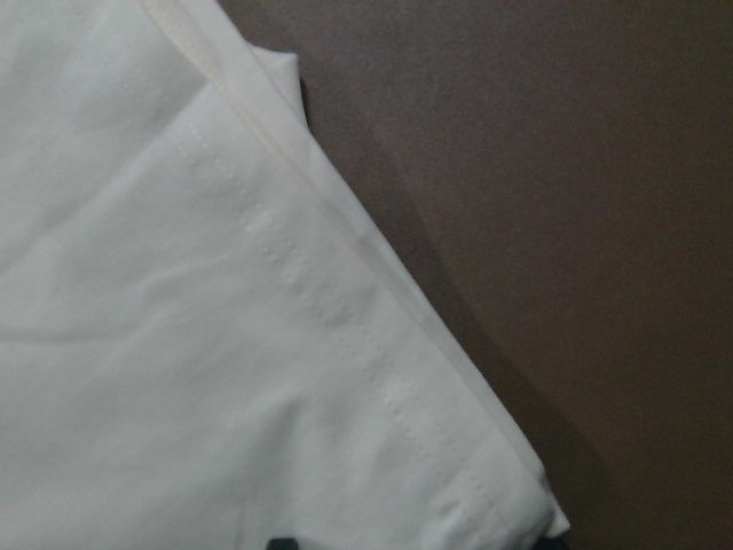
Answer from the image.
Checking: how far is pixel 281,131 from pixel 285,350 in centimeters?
In the real scene, pixel 281,131 and pixel 285,350 are separated by 6.5 centimetres, point to point.

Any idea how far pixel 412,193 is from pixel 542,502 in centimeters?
The 3D distance between pixel 412,193 and pixel 542,502 comes to 9.0 centimetres.

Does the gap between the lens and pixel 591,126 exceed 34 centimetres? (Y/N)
N

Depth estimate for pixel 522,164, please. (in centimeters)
The distance from the camera to pixel 522,164 comes out to 14.9 centimetres.

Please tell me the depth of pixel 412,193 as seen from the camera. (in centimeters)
From the lens, pixel 412,193 is about 15.2 centimetres away.

